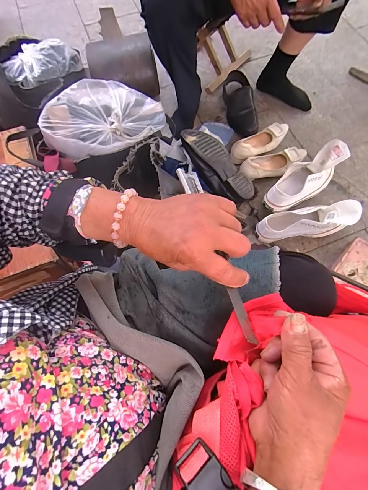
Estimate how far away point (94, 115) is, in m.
0.58
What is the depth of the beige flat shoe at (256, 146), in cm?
84.9
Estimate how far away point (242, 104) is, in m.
0.87
